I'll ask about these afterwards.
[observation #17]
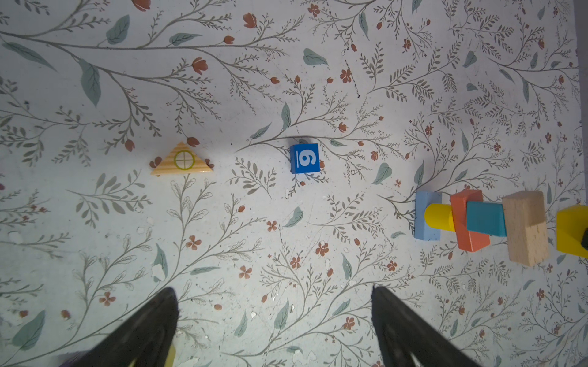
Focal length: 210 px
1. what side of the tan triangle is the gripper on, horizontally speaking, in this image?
right
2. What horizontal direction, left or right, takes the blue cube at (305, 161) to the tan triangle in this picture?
left
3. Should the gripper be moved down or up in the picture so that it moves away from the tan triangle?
down
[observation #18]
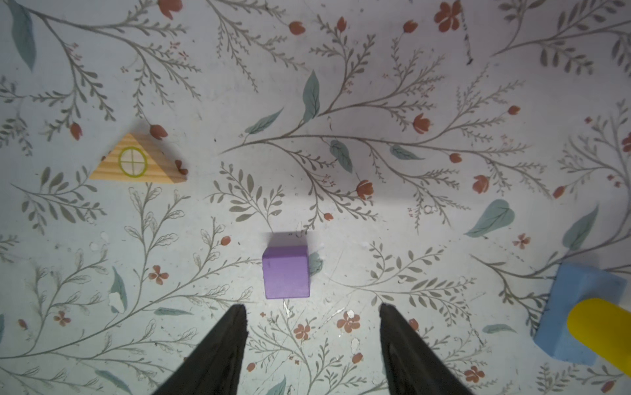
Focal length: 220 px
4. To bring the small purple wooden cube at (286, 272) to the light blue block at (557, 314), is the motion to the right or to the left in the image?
right
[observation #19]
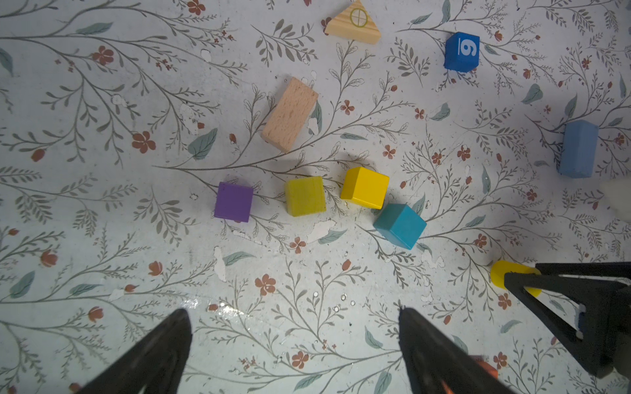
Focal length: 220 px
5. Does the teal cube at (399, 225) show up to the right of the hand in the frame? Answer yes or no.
yes
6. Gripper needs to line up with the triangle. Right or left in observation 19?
right
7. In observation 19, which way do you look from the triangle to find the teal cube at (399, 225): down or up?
down
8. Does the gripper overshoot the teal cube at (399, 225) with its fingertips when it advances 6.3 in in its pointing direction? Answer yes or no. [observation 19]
yes
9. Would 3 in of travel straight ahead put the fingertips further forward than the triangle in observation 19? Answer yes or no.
no
